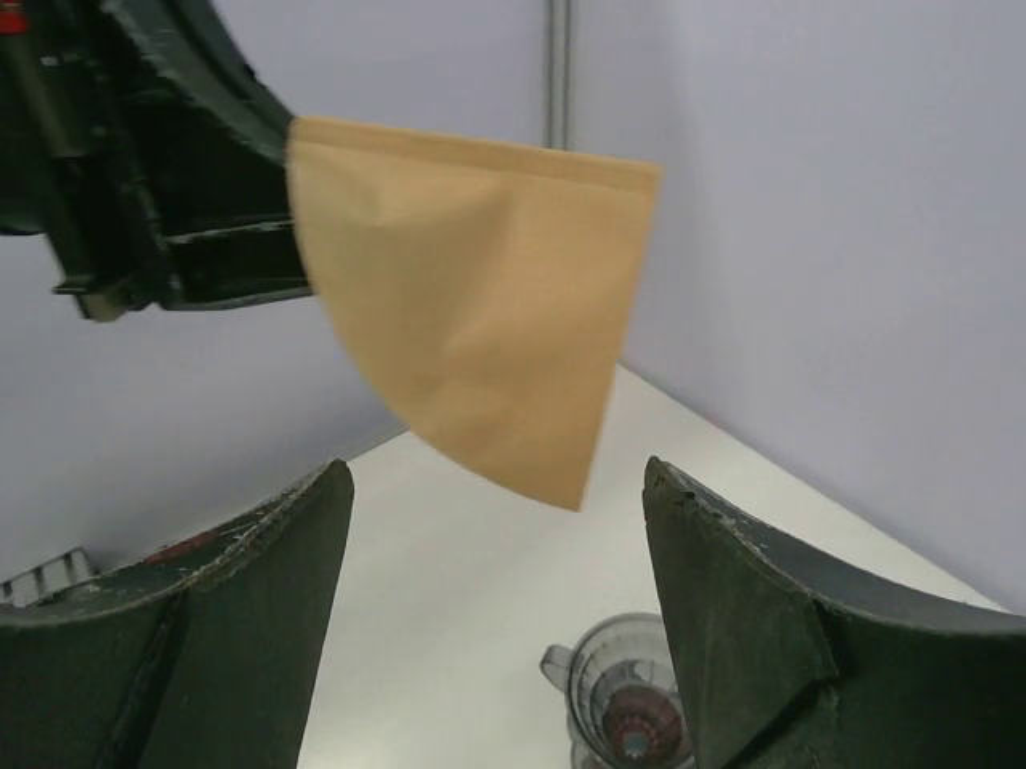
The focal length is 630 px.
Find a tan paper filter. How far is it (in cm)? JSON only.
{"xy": [472, 265], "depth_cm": 19.6}
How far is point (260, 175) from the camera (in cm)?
18.7
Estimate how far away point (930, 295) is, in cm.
58.2
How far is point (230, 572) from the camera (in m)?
0.082
